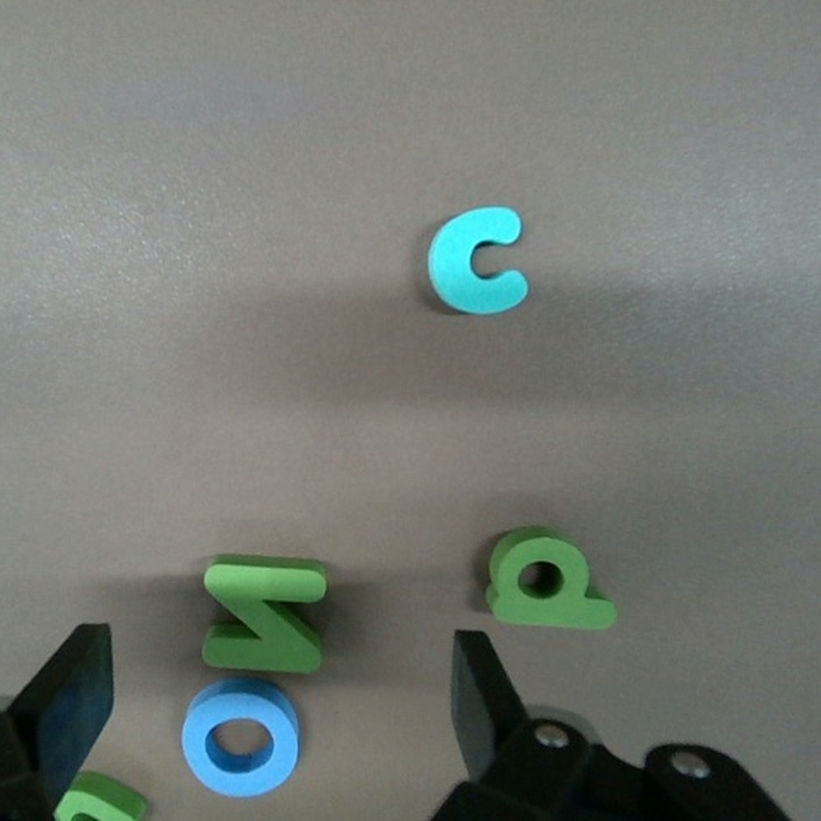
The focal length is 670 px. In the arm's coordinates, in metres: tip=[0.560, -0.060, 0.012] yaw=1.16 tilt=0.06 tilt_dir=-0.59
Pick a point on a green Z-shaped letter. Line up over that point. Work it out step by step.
Green Z-shaped letter: pixel (264, 613)
Where the gripper would land: (285, 644)
Error right in the image ≈ -0.005 m
Error up in the image ≈ 0.010 m
Image right, in the arm's axes = (cos(yaw), sin(yaw)) = (cos(1.16), sin(1.16)) = (0.399, 0.917)
Image up, in the arm's axes = (-sin(yaw), cos(yaw)) = (-0.917, 0.399)
Move = error right × image right + error up × image up = -0.005 × (0.399, 0.917) + 0.010 × (-0.917, 0.399) = (-0.011, -0.001) m
New position = tip + move = (0.560, -0.060) + (-0.011, -0.001) = (0.549, -0.061) m
Length of the move = √((-0.011)² + (-0.001)²) = 0.011 m
Lined up before moving (within 0.02 m)? 0.011 < 0.02, so yes
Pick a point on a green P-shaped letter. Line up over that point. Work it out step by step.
Green P-shaped letter: pixel (548, 582)
Where the gripper would land: (285, 644)
Error right in the image ≈ 0.071 m
Error up in the image ≈ 0.015 m
Image right, in the arm's axes = (cos(yaw), sin(yaw)) = (cos(1.16), sin(1.16)) = (0.399, 0.917)
Image up, in the arm's axes = (-sin(yaw), cos(yaw)) = (-0.917, 0.399)
Move = error right × image right + error up × image up = 0.071 × (0.399, 0.917) + 0.015 × (-0.917, 0.399) = (0.015, 0.071) m
New position = tip + move = (0.560, -0.060) + (0.015, 0.071) = (0.575, 0.011) m
Length of the move = √(0.015² + 0.071²) = 0.073 m
Lined up before moving (within 0.02 m)? 0.073 ≥ 0.02, so no
